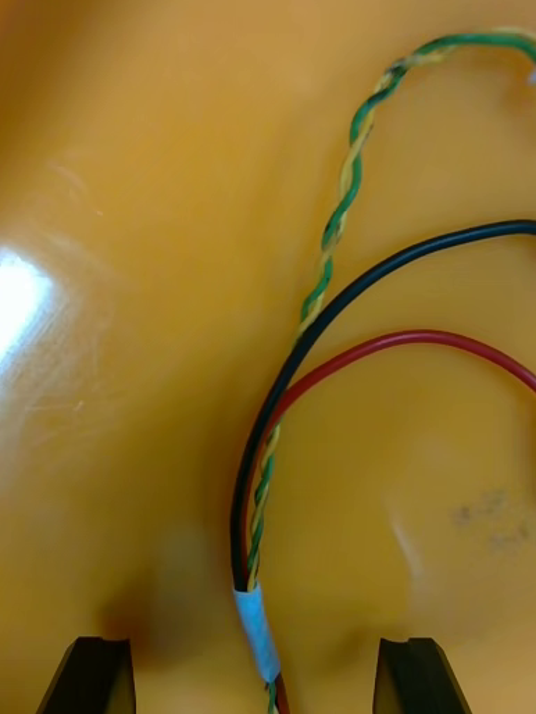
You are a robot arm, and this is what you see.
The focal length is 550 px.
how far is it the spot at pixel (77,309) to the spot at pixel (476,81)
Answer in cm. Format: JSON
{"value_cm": 6.0}

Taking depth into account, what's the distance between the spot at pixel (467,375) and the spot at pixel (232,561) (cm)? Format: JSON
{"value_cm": 4.9}

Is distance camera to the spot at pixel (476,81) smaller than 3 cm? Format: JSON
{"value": false}

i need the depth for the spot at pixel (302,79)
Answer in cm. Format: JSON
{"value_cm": 6.9}

